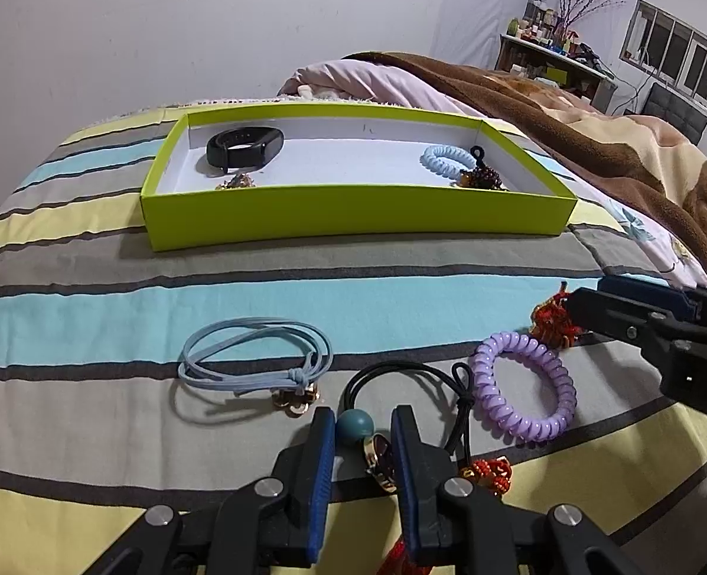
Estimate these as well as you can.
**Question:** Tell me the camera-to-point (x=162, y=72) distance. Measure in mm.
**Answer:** 920 millimeters

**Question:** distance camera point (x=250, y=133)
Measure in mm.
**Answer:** 261 millimeters

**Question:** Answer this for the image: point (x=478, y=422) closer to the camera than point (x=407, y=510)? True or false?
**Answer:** false

